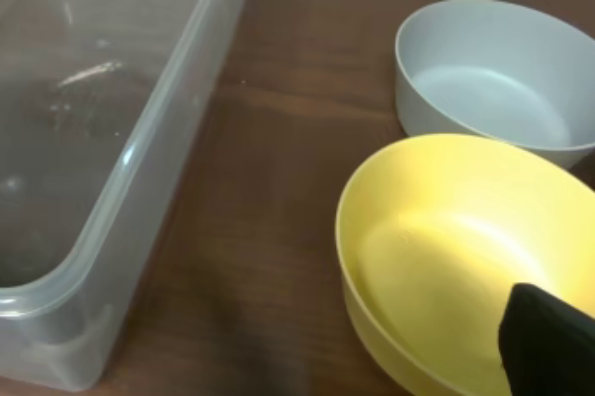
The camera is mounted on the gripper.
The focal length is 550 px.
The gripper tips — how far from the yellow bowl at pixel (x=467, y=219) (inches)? 8.1 in
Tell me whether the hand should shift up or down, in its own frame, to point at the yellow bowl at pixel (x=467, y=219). down
